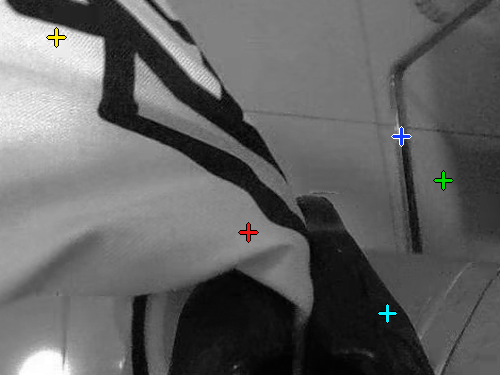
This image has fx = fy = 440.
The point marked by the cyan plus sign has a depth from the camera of 62 mm.
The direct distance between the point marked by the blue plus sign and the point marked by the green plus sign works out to 121 mm.
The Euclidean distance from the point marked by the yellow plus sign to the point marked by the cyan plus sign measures 65 mm.
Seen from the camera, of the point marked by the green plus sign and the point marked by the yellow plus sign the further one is the point marked by the green plus sign.
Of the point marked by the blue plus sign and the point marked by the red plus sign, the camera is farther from the point marked by the blue plus sign.
